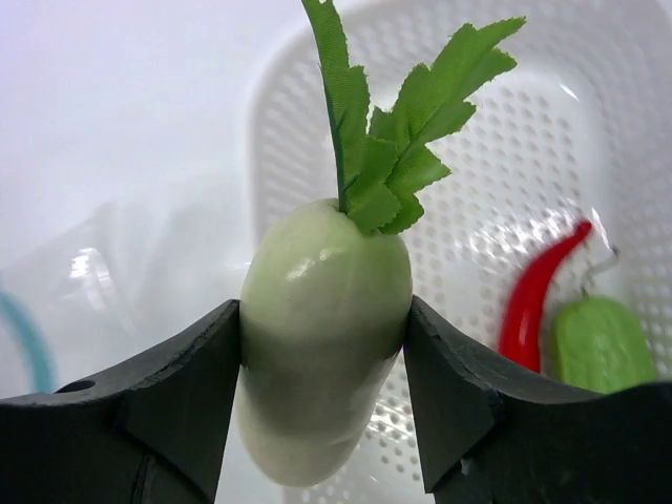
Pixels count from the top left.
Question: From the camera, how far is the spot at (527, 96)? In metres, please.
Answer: 0.279 metres

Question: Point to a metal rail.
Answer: Metal rail not visible

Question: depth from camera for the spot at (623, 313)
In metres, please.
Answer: 0.226 metres

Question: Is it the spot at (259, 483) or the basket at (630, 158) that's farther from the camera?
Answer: The spot at (259, 483)

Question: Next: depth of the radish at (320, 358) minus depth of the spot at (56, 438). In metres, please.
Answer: 0.075 metres

